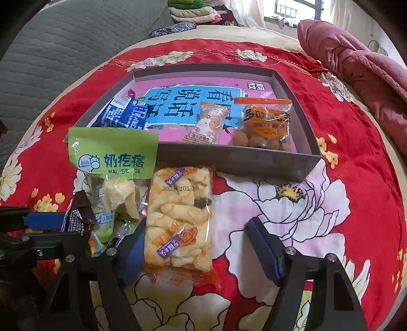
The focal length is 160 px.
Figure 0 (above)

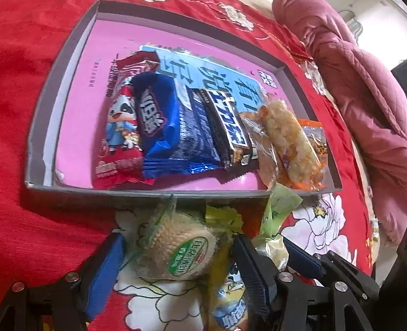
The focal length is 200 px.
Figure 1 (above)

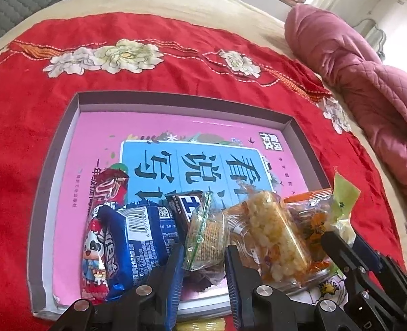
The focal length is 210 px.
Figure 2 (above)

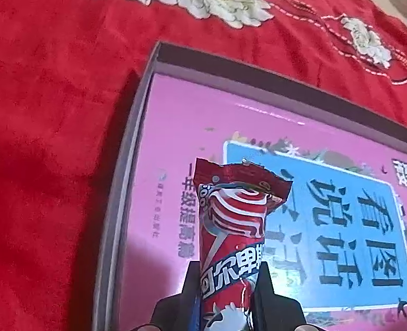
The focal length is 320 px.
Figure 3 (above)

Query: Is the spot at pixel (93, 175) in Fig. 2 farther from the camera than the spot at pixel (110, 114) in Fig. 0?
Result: yes
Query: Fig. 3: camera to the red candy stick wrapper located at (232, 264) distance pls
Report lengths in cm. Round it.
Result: approx. 10 centimetres
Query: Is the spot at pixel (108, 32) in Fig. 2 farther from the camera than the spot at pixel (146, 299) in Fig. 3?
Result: yes
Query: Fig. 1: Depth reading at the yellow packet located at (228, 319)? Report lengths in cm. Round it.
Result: approx. 10 centimetres
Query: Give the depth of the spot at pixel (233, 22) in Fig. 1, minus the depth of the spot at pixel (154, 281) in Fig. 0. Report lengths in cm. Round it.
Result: 24 centimetres
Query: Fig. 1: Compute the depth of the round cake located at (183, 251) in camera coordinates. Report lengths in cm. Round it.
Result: approx. 9 centimetres
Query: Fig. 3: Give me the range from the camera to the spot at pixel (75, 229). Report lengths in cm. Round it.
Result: approx. 15 centimetres
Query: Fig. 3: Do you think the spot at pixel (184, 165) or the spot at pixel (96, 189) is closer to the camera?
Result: the spot at pixel (96, 189)
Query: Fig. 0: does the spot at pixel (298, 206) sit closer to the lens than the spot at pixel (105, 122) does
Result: yes
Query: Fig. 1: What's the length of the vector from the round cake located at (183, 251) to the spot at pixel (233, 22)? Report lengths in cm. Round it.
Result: approx. 42 centimetres
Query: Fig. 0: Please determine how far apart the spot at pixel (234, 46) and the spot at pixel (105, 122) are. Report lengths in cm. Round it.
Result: approx. 50 centimetres
